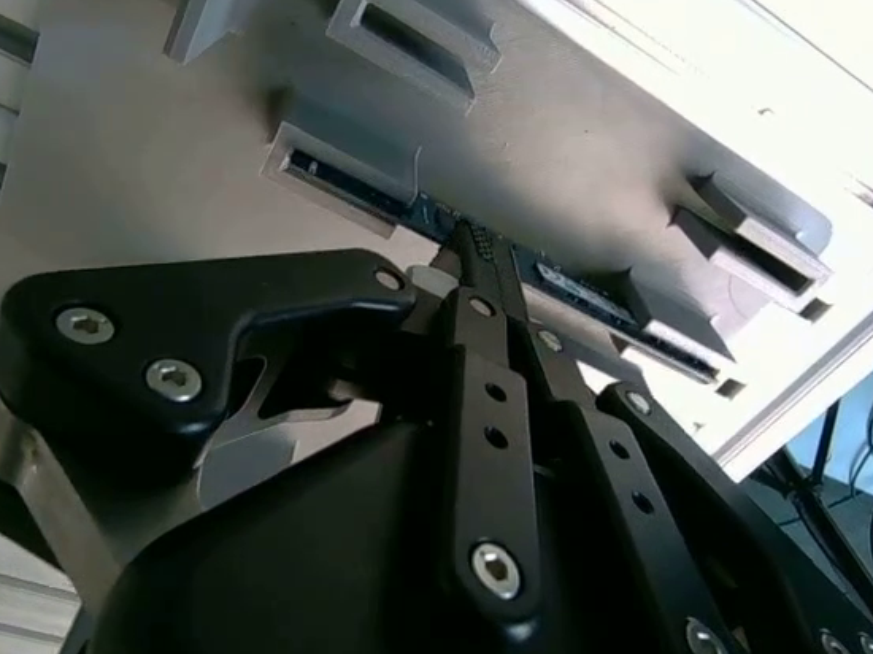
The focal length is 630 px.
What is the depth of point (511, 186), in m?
0.174
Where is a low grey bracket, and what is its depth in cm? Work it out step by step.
Position in the image: (403, 34)
Opposite edges: (396, 74), (433, 4)
Size in pixels = √((433 − 396)² + (74 − 4)²) = 79 px
Actual size ≈ 1.6 cm
Depth = focal length × actual size ÷ size in pixels = 630 × 1.6 ÷ 79 = 12.8 cm
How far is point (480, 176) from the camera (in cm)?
17.2
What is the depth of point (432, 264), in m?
0.156
